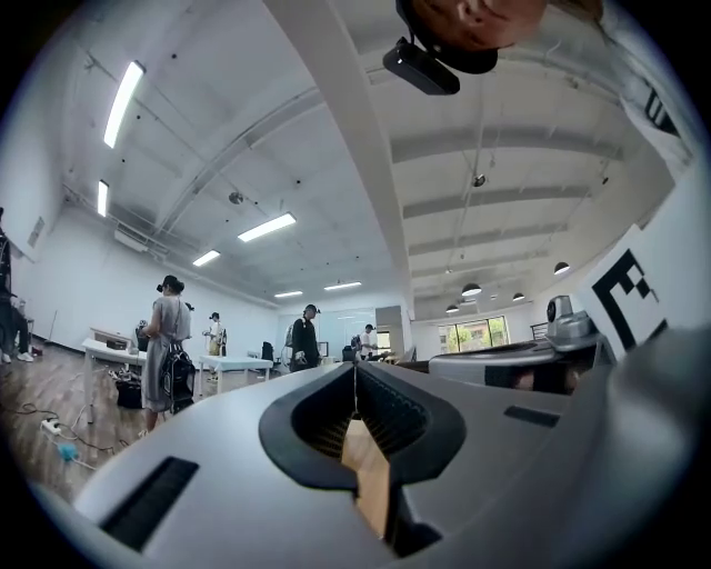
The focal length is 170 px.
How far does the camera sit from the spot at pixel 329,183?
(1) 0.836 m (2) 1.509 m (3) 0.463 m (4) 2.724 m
(4) 2.724 m
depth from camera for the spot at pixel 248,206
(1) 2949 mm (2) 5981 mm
(1) 2949 mm
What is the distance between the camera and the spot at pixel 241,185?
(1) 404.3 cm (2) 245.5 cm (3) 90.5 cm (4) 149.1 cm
(2) 245.5 cm
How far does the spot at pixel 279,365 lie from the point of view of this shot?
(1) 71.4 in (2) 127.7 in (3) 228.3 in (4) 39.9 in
(3) 228.3 in
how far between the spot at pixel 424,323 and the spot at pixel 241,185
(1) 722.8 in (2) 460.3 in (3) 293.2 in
(3) 293.2 in
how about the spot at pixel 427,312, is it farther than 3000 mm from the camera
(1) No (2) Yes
(2) Yes
